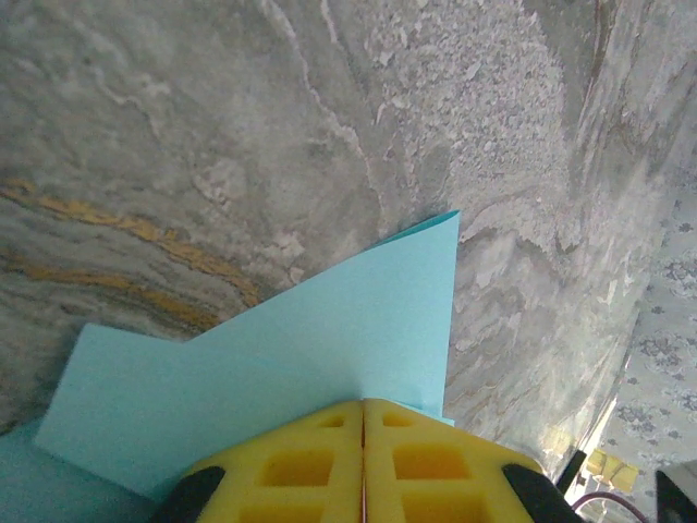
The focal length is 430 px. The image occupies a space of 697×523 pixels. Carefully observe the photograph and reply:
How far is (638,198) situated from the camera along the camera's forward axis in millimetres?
285

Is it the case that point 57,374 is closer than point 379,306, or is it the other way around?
point 57,374

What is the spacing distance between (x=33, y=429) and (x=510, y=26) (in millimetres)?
113

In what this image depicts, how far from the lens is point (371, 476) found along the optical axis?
6.1cm

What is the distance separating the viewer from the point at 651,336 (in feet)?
1.915

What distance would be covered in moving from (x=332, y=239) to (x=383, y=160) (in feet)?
0.058

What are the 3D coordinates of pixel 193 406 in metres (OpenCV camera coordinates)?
(-0.023, 0.021, 0.061)

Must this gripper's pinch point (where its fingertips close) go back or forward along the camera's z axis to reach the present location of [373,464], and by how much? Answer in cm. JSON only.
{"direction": "back", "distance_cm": 2.9}

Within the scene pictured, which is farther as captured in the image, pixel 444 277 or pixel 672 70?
pixel 672 70

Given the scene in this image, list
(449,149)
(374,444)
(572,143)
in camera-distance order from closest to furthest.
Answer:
(374,444) < (449,149) < (572,143)

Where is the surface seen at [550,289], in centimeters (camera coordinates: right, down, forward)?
(8.6, 1.2, 18.6)

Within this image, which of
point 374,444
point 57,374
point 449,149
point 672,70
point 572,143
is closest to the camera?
point 57,374

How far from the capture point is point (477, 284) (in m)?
0.125

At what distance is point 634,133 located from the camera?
8.72 inches

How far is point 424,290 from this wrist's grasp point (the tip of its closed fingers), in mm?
33

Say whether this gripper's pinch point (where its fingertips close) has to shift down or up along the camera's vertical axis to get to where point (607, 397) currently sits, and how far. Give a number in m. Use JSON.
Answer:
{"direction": "down", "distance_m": 0.131}

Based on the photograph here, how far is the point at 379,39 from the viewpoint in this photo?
0.068 metres

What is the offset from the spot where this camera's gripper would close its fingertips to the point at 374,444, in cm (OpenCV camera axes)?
(0.2, -0.5, -2.3)

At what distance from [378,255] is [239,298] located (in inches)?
1.21

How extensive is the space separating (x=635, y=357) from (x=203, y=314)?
2.308ft

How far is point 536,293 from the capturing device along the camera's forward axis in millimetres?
172

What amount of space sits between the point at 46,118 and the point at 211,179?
1.8 centimetres

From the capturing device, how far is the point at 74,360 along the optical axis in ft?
0.156

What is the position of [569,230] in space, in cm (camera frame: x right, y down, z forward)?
(9.2, -1.4, 18.1)

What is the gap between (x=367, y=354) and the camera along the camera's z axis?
0.089 meters

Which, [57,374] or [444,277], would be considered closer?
[57,374]
